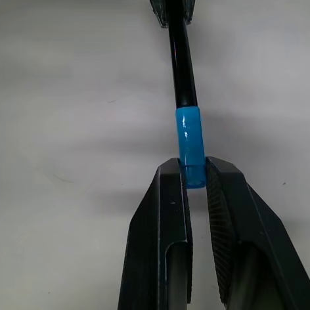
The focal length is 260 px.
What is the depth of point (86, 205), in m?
0.162
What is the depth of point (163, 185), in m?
0.074
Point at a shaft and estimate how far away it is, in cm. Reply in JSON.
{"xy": [179, 60], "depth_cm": 11.0}
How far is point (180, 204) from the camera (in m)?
0.068
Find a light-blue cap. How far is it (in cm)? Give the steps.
Position in the image: (188, 142)
Opposite edges: (187, 106), (195, 188)
Size in the image = √((195 - 187)² + (188 - 106)²) = 82 px
Real size ≈ 3.2 cm
Depth = focal length × real size / size in the image = 260 × 3.2 / 82 = 10.1 cm
